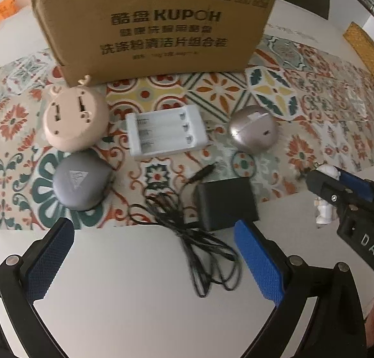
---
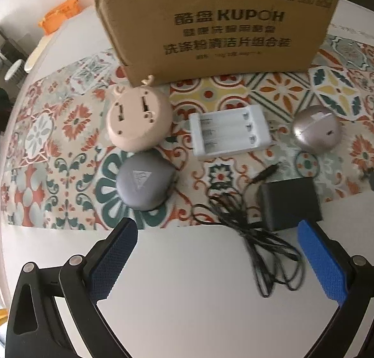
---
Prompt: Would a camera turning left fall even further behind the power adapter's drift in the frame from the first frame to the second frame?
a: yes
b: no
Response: a

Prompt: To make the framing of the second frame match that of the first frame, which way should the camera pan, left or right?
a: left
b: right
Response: b

